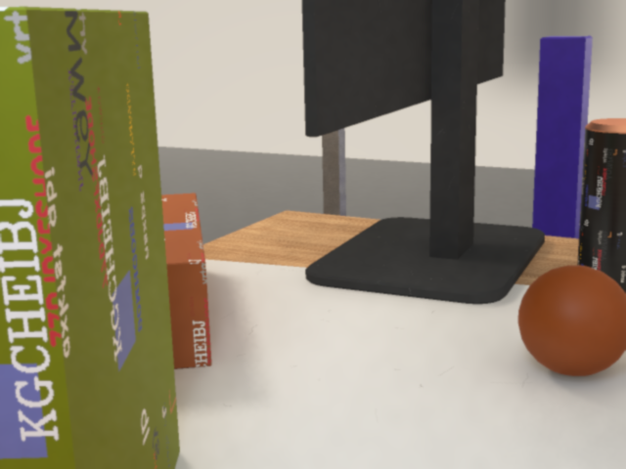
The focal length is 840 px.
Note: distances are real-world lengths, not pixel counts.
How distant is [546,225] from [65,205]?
1996 mm

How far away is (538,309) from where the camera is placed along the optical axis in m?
0.488

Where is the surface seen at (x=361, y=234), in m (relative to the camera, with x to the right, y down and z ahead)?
(0.047, 0.000, 0.813)

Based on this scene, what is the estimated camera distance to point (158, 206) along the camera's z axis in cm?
38.8

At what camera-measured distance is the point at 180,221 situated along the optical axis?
0.623 metres

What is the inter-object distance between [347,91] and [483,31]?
1.185 feet

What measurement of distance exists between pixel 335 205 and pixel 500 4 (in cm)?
97.9

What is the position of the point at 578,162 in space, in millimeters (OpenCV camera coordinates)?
(650, -176, 2048)

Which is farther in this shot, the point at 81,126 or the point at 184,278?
the point at 184,278

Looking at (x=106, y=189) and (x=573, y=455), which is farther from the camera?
(x=573, y=455)

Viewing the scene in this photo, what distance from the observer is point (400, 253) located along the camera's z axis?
74.2cm

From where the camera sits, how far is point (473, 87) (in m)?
0.721

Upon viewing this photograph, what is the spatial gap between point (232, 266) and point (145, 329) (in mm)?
403

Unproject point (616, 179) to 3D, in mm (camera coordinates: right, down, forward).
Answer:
(221, -40, 608)

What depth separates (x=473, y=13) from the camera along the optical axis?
2.298ft

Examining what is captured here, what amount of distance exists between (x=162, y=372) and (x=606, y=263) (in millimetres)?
377

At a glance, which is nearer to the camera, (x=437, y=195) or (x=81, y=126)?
(x=81, y=126)

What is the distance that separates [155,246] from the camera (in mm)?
375

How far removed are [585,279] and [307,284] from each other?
0.266m

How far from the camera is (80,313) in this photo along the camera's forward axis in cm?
25.3

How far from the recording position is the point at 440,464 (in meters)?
0.412

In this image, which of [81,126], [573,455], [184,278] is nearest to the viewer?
[81,126]

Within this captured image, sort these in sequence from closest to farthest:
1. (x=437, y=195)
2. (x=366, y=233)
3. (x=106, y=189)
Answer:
(x=106, y=189) < (x=437, y=195) < (x=366, y=233)
